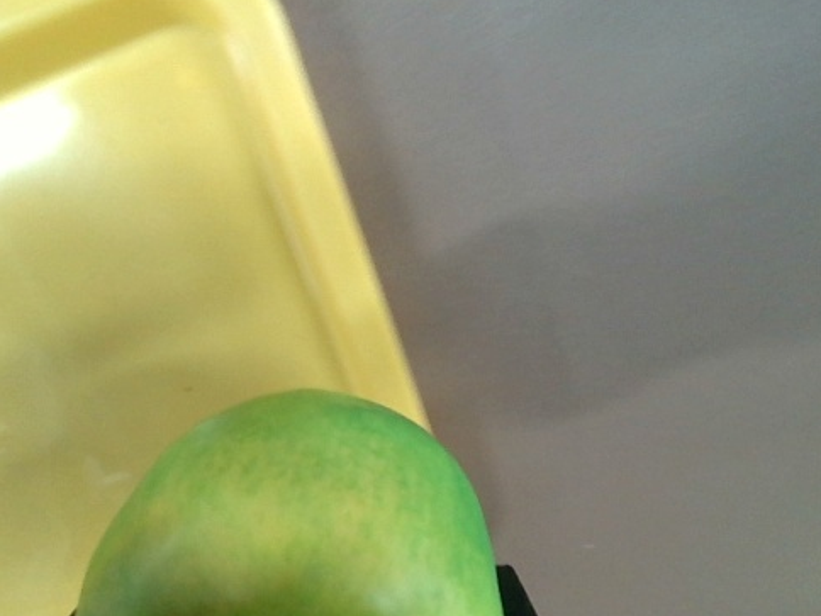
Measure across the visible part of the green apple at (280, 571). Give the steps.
True span ≈ 7.4 cm
Opposite edges: (89, 571), (494, 571)
Span in pixels = 494 - 89 = 405 px
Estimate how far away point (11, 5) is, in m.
0.18
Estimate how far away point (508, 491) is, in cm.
28.3
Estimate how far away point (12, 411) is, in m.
0.26
